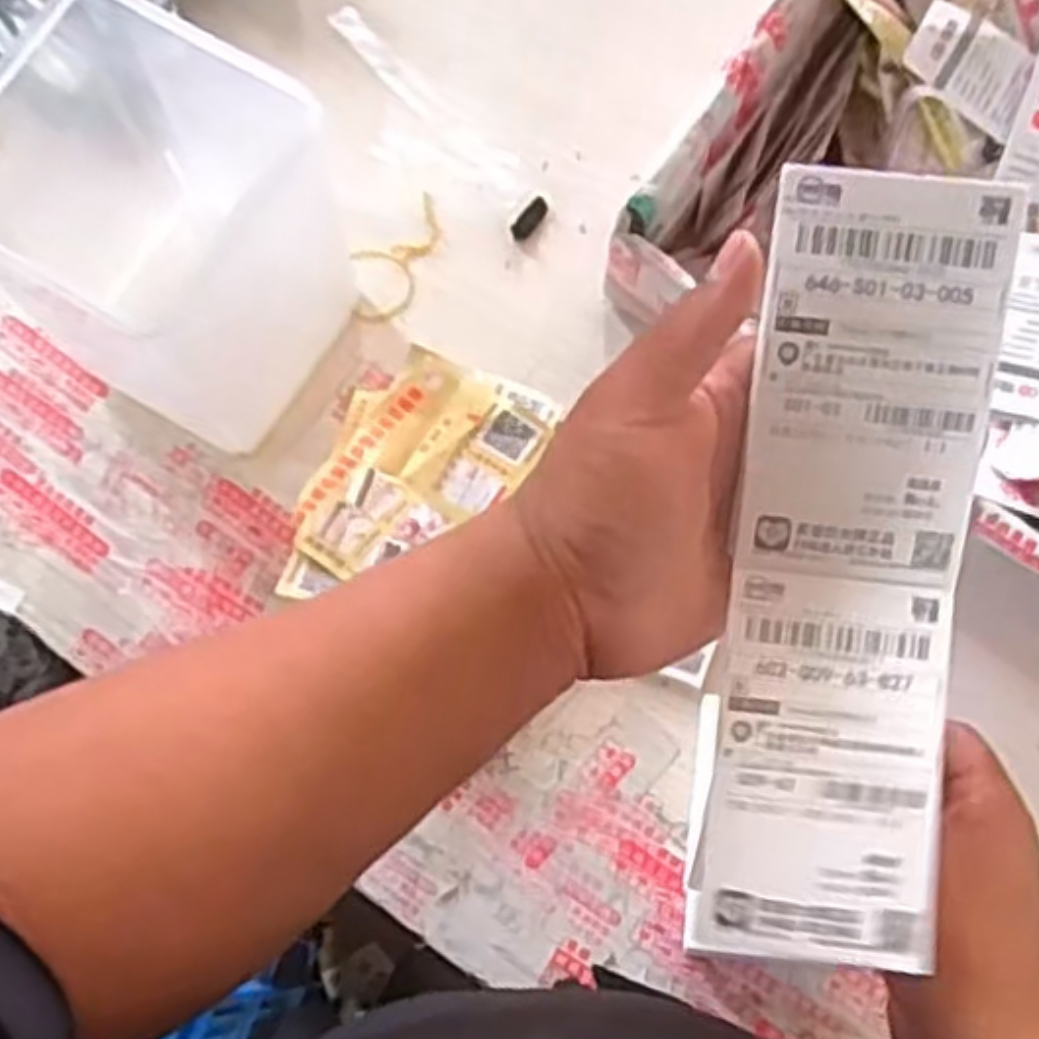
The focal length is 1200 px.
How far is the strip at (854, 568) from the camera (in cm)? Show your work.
Edges: (899, 171), (799, 964)
True size ~ 26.6 cm
Size in the image = sqrt((899 - 799)**2 + (964 - 171)**2) = 799 px
Depth = focal length * true size / size in the image = 1200 * 26.6 / 799 = 39.9 cm
